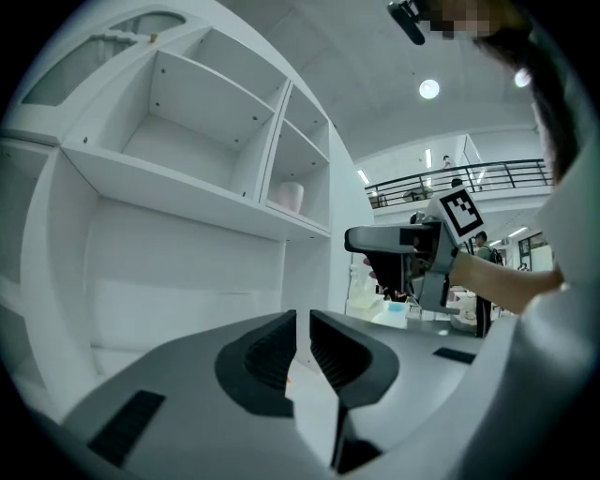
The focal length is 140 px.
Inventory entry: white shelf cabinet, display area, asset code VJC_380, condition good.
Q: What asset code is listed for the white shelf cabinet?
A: VJC_380
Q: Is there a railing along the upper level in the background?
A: Yes, there is.
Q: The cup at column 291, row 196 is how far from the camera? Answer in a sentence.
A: Along the camera's viewing axis, the cup at column 291, row 196 is 404 millimetres out.
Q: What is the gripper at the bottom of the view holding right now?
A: Nothing, it looks empty.
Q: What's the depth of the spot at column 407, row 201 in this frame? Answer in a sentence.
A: The image puts the spot at column 407, row 201 at a depth of 3713 millimetres.
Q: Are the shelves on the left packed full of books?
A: No, they're mostly empty.
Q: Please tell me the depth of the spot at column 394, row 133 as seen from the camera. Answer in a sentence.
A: From the look of it, the spot at column 394, row 133 is 3312 millimetres from the camera.
